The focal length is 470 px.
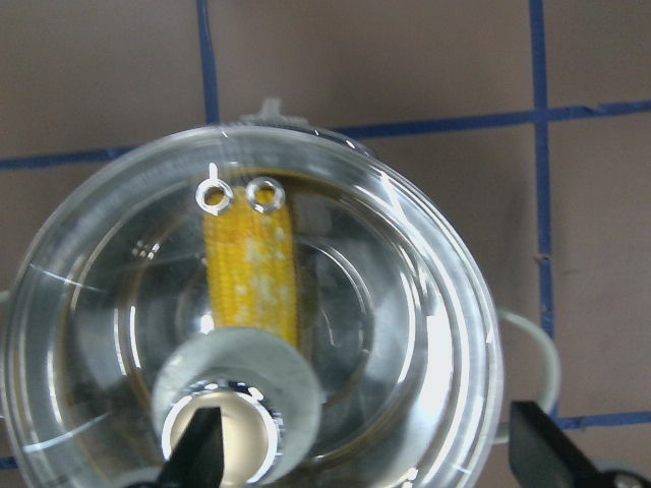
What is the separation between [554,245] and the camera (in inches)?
13.78

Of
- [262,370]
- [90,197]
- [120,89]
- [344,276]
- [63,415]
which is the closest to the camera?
[262,370]

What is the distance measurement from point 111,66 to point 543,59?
0.316 meters

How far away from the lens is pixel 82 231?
230 millimetres

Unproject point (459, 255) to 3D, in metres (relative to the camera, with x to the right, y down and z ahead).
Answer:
(0.060, 0.007, 0.220)

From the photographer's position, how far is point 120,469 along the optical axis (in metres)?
0.258

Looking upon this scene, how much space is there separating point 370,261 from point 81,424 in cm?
19.2

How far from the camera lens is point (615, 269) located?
35.1 centimetres

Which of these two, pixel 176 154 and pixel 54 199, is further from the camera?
pixel 54 199

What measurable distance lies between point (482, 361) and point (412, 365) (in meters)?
0.086

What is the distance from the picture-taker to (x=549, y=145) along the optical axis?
34.4 cm

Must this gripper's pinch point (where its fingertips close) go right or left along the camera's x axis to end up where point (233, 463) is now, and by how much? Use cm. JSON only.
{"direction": "left", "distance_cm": 4.6}

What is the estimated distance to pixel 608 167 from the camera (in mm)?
344

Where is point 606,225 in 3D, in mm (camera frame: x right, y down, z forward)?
(204, -12, 348)

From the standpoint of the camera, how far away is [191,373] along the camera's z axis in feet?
0.614

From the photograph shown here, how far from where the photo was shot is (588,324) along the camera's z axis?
35.5 centimetres

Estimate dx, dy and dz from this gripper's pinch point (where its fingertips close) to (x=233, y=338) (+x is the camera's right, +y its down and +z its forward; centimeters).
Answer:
(-5.1, -2.0, 3.4)

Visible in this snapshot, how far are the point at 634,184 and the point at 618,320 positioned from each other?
10.3cm

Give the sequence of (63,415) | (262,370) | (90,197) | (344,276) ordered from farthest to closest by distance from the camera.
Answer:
(344,276) > (63,415) > (90,197) > (262,370)

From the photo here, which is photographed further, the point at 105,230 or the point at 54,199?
the point at 54,199

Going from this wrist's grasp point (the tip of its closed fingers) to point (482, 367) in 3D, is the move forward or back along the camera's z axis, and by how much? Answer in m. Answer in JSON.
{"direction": "forward", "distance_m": 0.069}

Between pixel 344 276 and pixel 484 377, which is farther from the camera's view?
pixel 344 276

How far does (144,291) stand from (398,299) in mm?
163

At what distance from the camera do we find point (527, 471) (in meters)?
0.132

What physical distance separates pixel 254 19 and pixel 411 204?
20.8 centimetres

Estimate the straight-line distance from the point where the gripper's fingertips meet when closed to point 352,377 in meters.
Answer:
0.169

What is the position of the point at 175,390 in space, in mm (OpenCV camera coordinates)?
(-62, 60, 188)
